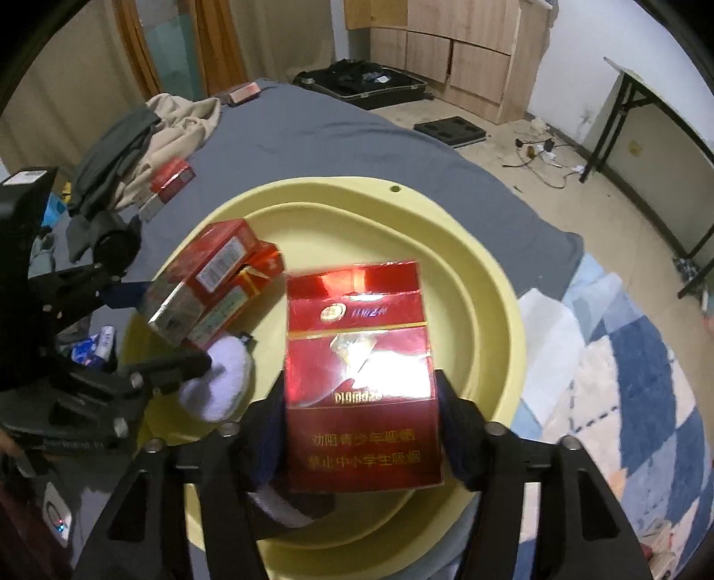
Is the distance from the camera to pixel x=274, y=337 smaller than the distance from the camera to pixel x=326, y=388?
no
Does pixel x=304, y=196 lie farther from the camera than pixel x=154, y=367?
yes
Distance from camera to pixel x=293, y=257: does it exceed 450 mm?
no
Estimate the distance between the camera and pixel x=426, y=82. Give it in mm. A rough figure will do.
Depth: 1274 mm.
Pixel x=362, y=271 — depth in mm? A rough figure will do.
Maybe 119 mm.
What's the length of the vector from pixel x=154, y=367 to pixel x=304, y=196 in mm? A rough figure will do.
I get 174 mm.
